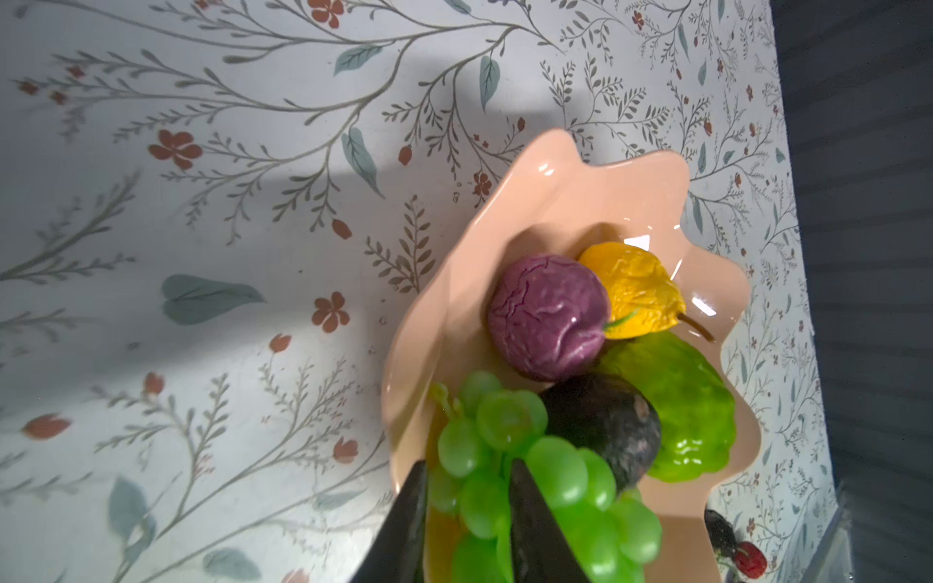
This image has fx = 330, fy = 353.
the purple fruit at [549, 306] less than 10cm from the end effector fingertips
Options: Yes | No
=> Yes
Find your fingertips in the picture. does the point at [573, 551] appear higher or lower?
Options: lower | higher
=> lower
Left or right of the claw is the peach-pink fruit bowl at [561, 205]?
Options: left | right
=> right
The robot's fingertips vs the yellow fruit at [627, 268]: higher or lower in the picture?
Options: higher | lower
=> lower
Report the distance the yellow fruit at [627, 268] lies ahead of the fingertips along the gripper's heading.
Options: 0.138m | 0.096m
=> 0.096m
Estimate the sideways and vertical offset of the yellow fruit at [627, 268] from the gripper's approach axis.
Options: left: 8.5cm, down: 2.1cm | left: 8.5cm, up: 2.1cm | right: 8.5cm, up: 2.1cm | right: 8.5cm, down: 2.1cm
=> right: 8.5cm, up: 2.1cm
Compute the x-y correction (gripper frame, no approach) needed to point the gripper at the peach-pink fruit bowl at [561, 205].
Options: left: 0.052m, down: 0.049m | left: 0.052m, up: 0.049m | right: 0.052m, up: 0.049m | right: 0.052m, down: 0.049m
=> right: 0.052m, up: 0.049m
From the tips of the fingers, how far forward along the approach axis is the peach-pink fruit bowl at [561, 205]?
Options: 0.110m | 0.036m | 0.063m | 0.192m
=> 0.110m
